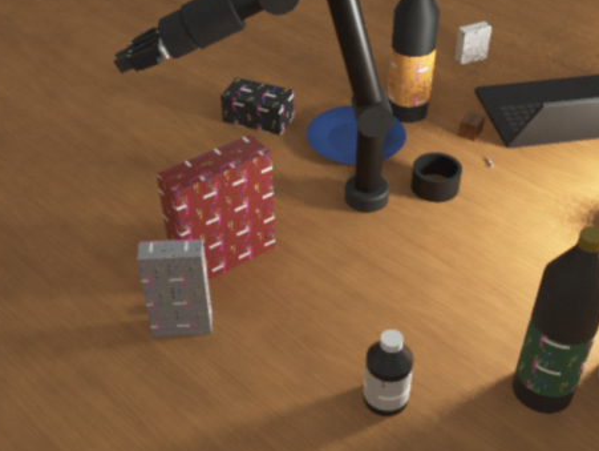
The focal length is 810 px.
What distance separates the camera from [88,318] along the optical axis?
1316mm

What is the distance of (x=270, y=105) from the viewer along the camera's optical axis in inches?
64.88

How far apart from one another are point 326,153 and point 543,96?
51.0 cm

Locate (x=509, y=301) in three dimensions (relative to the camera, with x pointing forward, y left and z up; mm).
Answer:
(1338, -344, -124)

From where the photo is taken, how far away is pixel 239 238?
1366 millimetres

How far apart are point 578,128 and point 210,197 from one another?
76.2 centimetres

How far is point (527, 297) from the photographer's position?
1.345 metres

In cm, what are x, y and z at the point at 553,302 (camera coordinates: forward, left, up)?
(104.2, -32.4, -9.8)

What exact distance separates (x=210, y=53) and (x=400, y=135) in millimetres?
543

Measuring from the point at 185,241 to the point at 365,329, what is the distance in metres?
0.324

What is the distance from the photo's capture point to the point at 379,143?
4.659 feet

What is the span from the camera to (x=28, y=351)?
1266 mm

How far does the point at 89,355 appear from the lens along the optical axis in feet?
4.131

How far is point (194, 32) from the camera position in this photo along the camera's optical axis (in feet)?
4.032

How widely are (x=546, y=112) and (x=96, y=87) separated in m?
0.973

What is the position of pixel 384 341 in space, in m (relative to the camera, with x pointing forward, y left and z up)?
(1.102, -0.115, -0.157)

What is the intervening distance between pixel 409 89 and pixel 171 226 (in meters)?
0.624

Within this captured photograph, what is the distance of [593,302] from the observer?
1.020 metres
